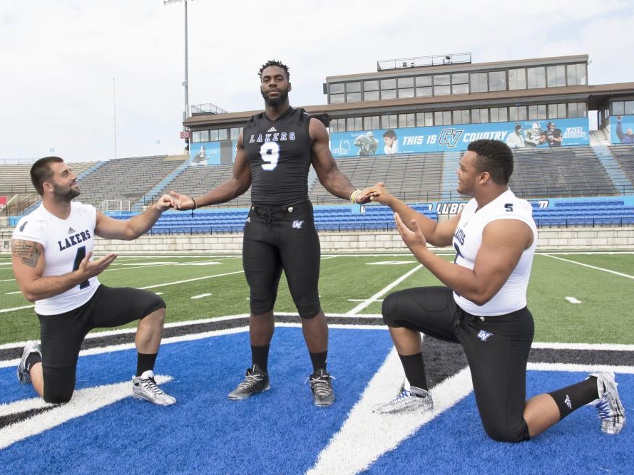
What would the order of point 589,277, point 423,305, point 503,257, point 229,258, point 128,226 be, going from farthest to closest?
1. point 229,258
2. point 589,277
3. point 128,226
4. point 423,305
5. point 503,257

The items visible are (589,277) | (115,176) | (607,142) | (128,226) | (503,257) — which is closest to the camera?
(503,257)

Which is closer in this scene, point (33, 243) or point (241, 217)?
point (33, 243)

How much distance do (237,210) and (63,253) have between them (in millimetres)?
27918

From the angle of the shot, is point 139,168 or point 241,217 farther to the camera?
point 139,168

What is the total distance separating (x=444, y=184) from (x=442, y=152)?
4754 mm

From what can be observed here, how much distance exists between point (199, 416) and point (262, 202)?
4.83ft

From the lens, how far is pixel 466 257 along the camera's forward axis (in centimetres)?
284

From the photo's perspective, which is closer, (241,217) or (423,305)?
(423,305)

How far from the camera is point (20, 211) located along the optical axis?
35810 millimetres

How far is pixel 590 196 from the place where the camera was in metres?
28.3

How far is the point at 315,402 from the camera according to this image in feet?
10.2

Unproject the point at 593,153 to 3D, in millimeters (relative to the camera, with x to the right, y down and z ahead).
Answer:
(18012, -5483, 32933)

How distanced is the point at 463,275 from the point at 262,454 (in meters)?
1.34

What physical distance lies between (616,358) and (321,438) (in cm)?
279

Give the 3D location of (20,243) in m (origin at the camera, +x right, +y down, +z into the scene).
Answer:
(-1.94, 0.04, 3.21)

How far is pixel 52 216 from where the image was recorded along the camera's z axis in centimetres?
343

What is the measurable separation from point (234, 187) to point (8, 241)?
28.5 metres

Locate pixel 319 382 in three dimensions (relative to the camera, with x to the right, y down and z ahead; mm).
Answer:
(18, 943, 3248)

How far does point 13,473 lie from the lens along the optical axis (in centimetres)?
222

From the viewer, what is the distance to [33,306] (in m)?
7.24

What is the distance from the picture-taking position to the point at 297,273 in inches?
135

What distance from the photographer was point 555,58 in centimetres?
3395
